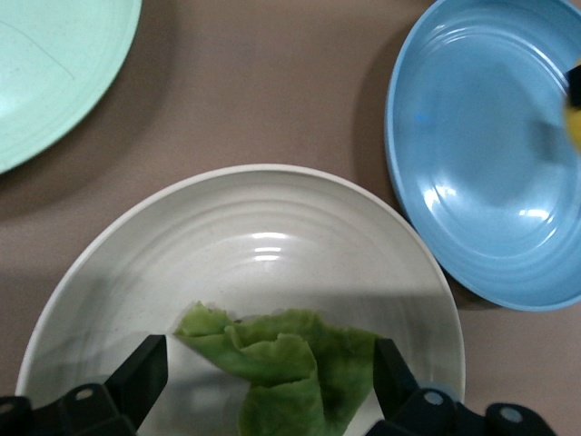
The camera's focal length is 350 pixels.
Q: Say whether the beige plate seen at (263,218) is located less than 10 in from the camera that shot this. Answer yes or no.
A: Yes.
Q: Say whether the lettuce seen at (290,369) is located less than 3 in from the camera that shot this. Answer yes or no.
A: No.
Q: Say whether pixel (333,54) is located less than 20 in from the camera that shot this. Answer yes or no.
A: Yes.
Q: Say whether pixel (14,133) is located less than 8 in from the camera that shot this. Answer yes or no.
A: Yes.
Q: Say whether pixel (453,271) is located less than 10 in from the camera that shot this. Answer yes or no.
A: Yes.
